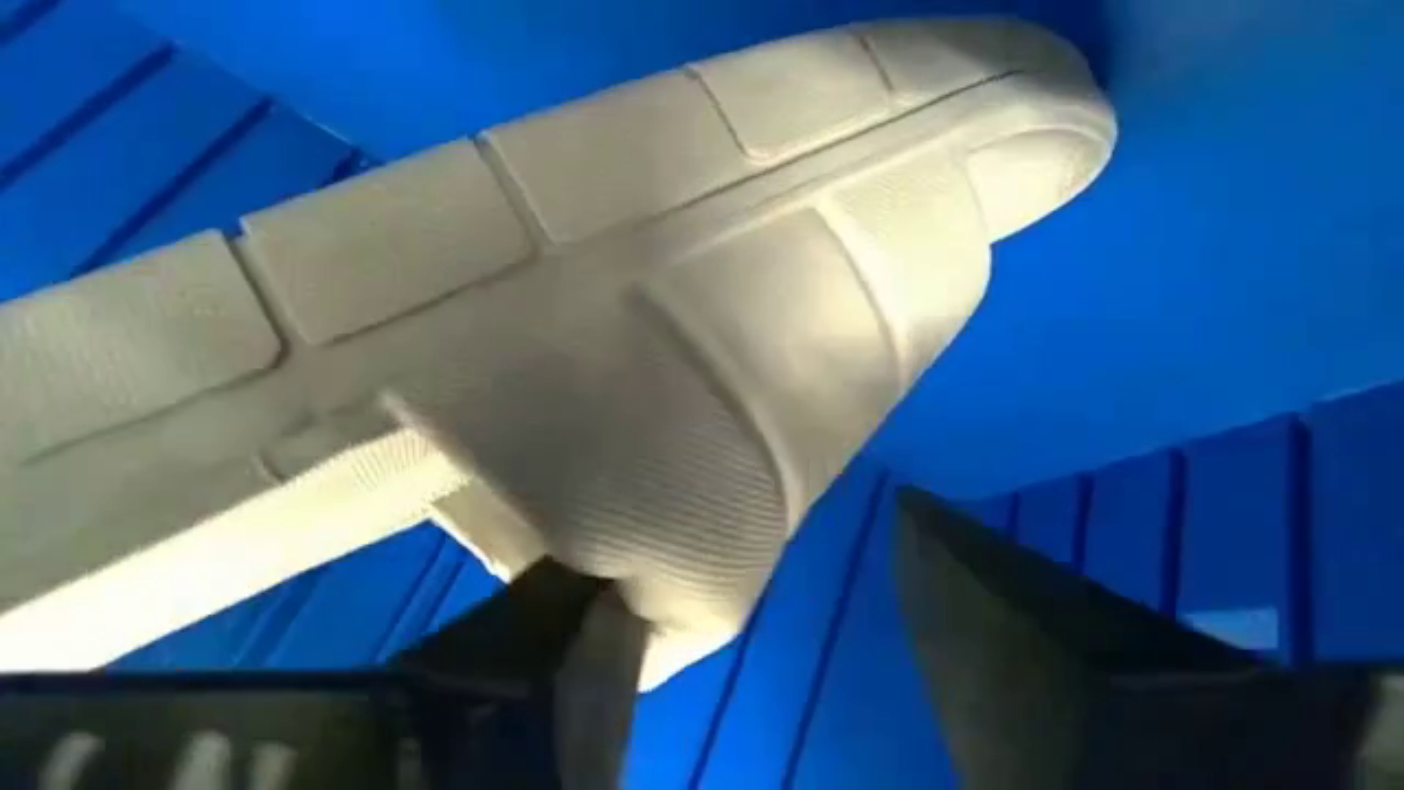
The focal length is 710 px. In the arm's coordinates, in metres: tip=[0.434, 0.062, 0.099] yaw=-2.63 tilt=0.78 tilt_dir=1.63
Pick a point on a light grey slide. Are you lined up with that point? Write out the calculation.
Light grey slide: pixel (637, 376)
Where the gripper would land if it went straight down: (942, 129)
Error right in the picture ≈ -0.021 m
Error up in the picture ≈ 0.030 m (measured in the arm's xy plane; from this camera angle, the point appears below the landing spot)
Picture right, in the arm's axes = (cos(yaw), sin(yaw)) = (cos(-2.63), sin(-2.63)) = (-0.872, -0.490)
Picture up, in the arm's axes = (-sin(yaw), cos(yaw)) = (0.490, -0.872)
Move = error right · picture right + error up · picture up = -0.021 · (-0.872, -0.490) + 0.030 · (0.490, -0.872) = (0.033, -0.016) m
New position = tip + move = (0.434, 0.062) + (0.033, -0.016) = (0.467, 0.046) m
Length of the move = √(0.033² + (-0.016)²) = 0.037 m
Lined up (within 0.02 m)? 0.037 ≥ 0.02, so no
